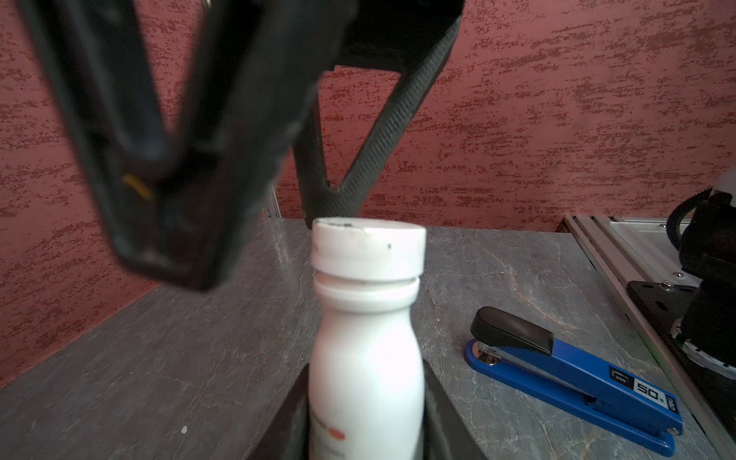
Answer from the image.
### Looking at this photo, would you say the spot at pixel (x=341, y=298) is nearer to the camera than the spot at pixel (x=634, y=269)?
yes

### Please report the distance between the lens and the spot at pixel (x=541, y=377). Reply in plain English.
Relative to the camera, the spot at pixel (x=541, y=377) sits at a depth of 9.6 in.

### So how far is the spot at pixel (x=341, y=298) from the round white cap seen at (x=368, y=246)? Reply in plain English.
The Euclidean distance from the spot at pixel (x=341, y=298) to the round white cap seen at (x=368, y=246) measures 0.5 in.

### From the spot at pixel (x=630, y=280), how far is the small white plastic bottle seen at (x=365, y=331)? Reply in plain English.
The distance of the spot at pixel (x=630, y=280) from the small white plastic bottle seen at (x=365, y=331) is about 18.1 in.

### Quick one: the spot at pixel (x=630, y=280) or the small white plastic bottle seen at (x=365, y=331), which is farther out from the camera? Reply in plain English.
Comparing how far the small white plastic bottle seen at (x=365, y=331) and the spot at pixel (x=630, y=280) are from the camera, the farther is the spot at pixel (x=630, y=280).

### Estimate the distance between the camera and the round white cap seen at (x=368, y=246). Reply in plain English.
The camera sees the round white cap seen at (x=368, y=246) at a depth of 2.4 in.

